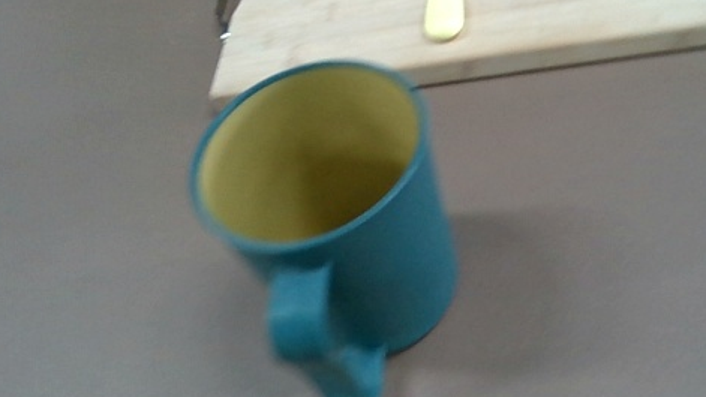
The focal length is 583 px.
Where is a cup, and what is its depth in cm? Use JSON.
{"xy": [327, 208], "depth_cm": 27.4}
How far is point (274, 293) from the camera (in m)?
0.176
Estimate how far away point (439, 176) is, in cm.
30.0
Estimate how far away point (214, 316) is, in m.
0.277
